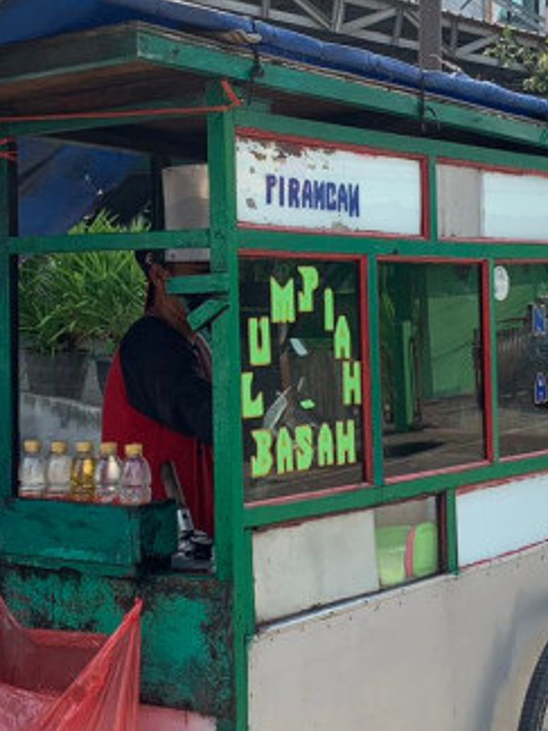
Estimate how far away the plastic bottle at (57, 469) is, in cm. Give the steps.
Edge pixels: (59, 440), (57, 497)
True size: about 13.6 cm
Size in the image = sqrt((59 - 57)^2 + (497 - 440)^2) = 57 px
Focal length: about 1360 px
Distance from the camera = focal length * true size / size in the image = 1360 * 13.6 / 57 = 324.5 cm
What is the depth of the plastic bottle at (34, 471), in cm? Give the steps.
Edge pixels: (31, 439), (32, 497)
True size: about 14.1 cm
Size in the image = sqrt((32 - 31)^2 + (497 - 439)^2) = 58 px
Distance from the camera = focal length * true size / size in the image = 1360 * 14.1 / 58 = 330.6 cm
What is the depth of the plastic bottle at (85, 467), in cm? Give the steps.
Edge pixels: (85, 441), (82, 501)
True size: about 13.9 cm
Size in the image = sqrt((85 - 82)^2 + (501 - 441)^2) = 60 px
Distance from the camera = focal length * true size / size in the image = 1360 * 13.9 / 60 = 315.1 cm
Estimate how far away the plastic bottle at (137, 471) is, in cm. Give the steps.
Edge pixels: (136, 444), (136, 505)
True size: about 14.1 cm
Size in the image = 505 - 444 = 61 px
Distance from the camera = focal length * true size / size in the image = 1360 * 14.1 / 61 = 314.4 cm
